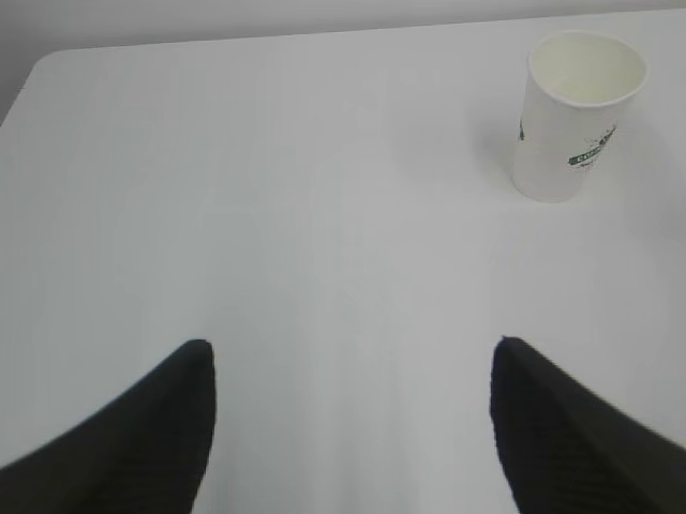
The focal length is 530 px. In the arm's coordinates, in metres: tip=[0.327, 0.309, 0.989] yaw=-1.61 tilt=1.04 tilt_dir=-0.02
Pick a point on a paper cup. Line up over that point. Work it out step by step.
Paper cup: pixel (586, 75)
Going straight down, the gripper lands: below the picture
Error right in the picture ≈ 0.184 m
Error up in the picture ≈ 0.318 m
Picture right, in the arm's axes = (cos(yaw), sin(yaw)) = (cos(-1.61), sin(-1.61)) = (-0.039, -0.999)
Picture up, in the arm's axes = (-sin(yaw), cos(yaw)) = (0.999, -0.039)
Move = error right × picture right + error up × picture up = 0.184 × (-0.039, -0.999) + 0.318 × (0.999, -0.039) = (0.311, -0.196) m
Target = tip + move = (0.327, 0.309) + (0.311, -0.196) = (0.638, 0.113) m
Distance to move = √(0.311² + (-0.196)²) = 0.368 m
Lined up before moving (within 0.02 m)? 0.368 ≥ 0.02, so no
